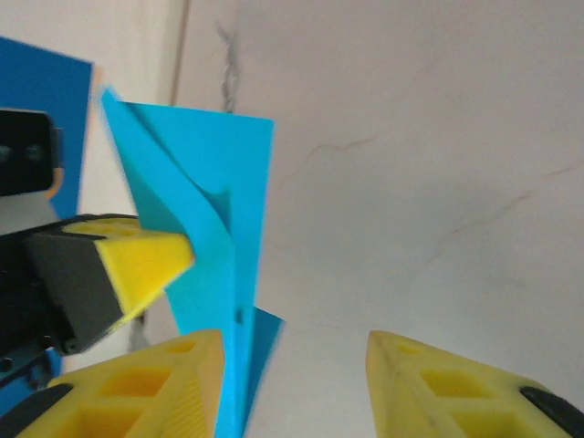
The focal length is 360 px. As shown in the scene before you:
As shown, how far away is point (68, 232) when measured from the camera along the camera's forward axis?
0.166 m

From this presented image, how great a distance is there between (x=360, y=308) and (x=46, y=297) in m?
0.219

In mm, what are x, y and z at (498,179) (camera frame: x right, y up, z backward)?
(128, 24, -218)

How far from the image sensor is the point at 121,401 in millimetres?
59

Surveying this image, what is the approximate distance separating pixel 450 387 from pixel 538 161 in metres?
0.182

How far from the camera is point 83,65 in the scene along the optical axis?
0.605m

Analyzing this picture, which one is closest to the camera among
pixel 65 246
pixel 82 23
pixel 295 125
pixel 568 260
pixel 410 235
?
pixel 65 246

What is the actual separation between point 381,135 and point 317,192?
0.280 ft

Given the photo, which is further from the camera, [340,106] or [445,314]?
[340,106]

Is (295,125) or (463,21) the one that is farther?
(295,125)

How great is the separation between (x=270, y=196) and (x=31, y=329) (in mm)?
266

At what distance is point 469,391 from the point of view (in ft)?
0.229

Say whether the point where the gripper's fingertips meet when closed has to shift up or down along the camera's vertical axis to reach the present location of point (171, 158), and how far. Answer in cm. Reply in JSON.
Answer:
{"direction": "up", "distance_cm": 6.2}

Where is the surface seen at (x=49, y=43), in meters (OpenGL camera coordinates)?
(-0.387, 0.283, -0.571)

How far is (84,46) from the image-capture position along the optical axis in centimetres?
59.9

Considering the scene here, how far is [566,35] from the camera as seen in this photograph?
0.641 feet

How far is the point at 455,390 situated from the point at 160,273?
0.430ft

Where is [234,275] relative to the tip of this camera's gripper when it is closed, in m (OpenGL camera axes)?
(-0.028, 0.007, -0.076)

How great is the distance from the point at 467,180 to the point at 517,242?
0.162 ft

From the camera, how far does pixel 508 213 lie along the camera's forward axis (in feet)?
0.698

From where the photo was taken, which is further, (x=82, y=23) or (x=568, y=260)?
(x=82, y=23)

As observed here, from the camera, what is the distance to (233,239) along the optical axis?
0.550 ft

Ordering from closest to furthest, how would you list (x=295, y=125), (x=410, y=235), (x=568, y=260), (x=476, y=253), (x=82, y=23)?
(x=568, y=260), (x=476, y=253), (x=410, y=235), (x=295, y=125), (x=82, y=23)

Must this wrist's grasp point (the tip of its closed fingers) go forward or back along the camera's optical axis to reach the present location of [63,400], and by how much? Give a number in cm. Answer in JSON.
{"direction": "back", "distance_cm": 3.4}

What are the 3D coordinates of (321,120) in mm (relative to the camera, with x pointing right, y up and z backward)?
(30, 95, -346)

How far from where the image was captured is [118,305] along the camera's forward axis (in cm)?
15.7

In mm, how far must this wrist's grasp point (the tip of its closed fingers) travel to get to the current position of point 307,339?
265
